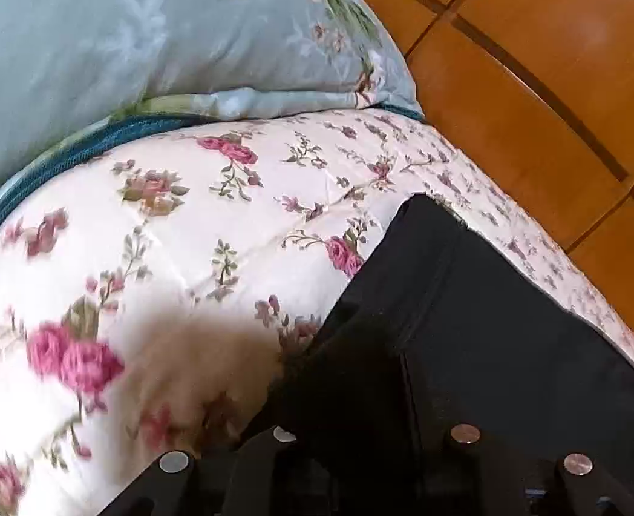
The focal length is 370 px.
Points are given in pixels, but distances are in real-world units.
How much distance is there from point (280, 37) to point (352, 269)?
177 mm

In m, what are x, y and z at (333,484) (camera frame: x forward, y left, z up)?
(0.070, -0.002, -0.049)

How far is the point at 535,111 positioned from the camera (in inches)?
16.95

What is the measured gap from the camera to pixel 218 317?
0.355 feet

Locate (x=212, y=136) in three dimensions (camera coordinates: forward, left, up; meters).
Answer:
(0.170, 0.052, 0.058)

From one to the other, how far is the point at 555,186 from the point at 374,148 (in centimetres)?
35.4

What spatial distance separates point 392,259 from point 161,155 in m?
0.11

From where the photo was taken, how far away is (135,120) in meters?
0.15

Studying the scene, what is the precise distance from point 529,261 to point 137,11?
0.37 m

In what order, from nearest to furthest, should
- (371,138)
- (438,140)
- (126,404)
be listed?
1. (126,404)
2. (371,138)
3. (438,140)

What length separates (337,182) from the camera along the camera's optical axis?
0.20 metres

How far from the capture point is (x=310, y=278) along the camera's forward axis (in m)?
0.14

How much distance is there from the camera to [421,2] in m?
0.44

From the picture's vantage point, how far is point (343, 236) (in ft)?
0.55

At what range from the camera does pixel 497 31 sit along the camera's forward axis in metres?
0.41

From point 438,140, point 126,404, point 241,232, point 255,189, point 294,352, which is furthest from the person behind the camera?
point 438,140

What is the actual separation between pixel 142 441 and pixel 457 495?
72 millimetres

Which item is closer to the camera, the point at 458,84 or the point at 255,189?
the point at 255,189

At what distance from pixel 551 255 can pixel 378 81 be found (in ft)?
0.96

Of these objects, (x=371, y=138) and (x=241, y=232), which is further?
(x=371, y=138)

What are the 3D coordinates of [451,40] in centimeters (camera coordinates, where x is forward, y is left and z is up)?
(44.8, -18.3, 31.8)

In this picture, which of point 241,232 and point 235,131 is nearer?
point 241,232

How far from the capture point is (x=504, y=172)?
1.592 feet
